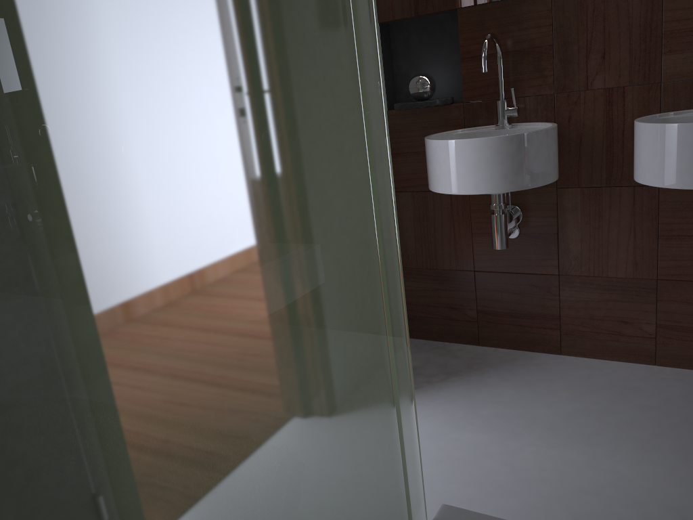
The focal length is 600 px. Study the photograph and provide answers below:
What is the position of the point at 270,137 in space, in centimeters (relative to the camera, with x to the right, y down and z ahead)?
(-7, -11, 52)

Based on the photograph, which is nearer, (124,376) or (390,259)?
(124,376)

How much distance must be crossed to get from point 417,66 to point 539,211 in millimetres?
731

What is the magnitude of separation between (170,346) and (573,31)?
6.17 feet

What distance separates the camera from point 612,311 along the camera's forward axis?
211 centimetres

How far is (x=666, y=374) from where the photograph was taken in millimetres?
2028

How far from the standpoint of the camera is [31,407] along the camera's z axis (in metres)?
0.34

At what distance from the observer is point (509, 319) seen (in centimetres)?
231

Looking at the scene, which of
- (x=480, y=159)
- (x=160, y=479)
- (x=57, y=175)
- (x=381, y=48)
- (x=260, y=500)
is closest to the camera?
(x=57, y=175)

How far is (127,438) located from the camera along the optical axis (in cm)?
40

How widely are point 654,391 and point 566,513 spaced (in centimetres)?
69

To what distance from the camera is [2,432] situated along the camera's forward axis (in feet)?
1.09

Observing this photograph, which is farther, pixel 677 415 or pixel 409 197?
pixel 409 197

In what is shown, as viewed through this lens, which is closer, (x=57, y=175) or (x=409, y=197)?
(x=57, y=175)

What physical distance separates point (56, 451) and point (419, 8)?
209cm

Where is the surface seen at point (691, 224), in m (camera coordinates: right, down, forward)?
(1.10, -0.11, 1.91)

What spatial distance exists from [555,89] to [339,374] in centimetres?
167

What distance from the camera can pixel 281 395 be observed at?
0.55m

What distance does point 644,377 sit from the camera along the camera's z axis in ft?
6.65

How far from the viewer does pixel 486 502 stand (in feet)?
5.02

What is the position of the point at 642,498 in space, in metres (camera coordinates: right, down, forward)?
(0.73, 0.59, 1.48)

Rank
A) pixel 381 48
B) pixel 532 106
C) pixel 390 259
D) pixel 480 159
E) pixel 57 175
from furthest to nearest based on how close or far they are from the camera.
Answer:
pixel 381 48 > pixel 532 106 > pixel 480 159 > pixel 390 259 > pixel 57 175

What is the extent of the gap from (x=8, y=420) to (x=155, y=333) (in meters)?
0.11
